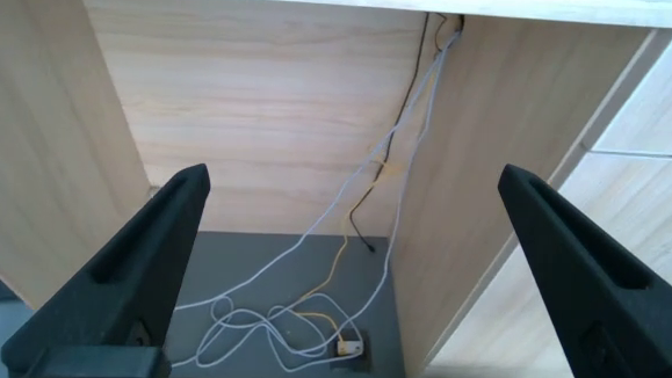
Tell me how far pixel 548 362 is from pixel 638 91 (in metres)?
0.719

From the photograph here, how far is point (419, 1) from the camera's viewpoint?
29.5 cm

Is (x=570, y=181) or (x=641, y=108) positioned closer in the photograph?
(x=641, y=108)

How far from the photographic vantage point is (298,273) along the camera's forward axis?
1.223 metres

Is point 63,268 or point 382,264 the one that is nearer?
point 63,268

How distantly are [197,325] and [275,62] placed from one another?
0.753 metres

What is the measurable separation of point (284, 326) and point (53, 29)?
0.881 meters

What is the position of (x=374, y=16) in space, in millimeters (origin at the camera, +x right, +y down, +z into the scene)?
(80, -362, 827)

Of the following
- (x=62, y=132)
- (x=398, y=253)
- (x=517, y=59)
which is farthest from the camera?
(x=398, y=253)

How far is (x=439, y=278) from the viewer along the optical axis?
84.2cm

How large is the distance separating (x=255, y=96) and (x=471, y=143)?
0.521 metres

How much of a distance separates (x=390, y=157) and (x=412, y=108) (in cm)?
16.3

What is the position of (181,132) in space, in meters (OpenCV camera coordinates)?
(-0.407, -0.147, 1.025)

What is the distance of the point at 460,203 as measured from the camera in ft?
2.463

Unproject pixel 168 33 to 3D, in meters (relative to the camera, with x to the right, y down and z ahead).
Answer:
(-0.361, -0.336, 0.841)

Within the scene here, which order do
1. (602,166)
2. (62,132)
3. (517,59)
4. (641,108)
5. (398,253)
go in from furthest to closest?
(398,253)
(62,132)
(517,59)
(602,166)
(641,108)

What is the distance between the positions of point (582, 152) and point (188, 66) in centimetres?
80.0

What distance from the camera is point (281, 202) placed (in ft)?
4.001

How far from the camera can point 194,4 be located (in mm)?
804

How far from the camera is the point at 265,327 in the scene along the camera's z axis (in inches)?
43.61

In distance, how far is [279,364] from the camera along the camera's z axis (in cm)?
105.0

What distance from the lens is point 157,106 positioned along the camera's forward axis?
968 mm

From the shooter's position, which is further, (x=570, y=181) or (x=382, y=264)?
(x=382, y=264)
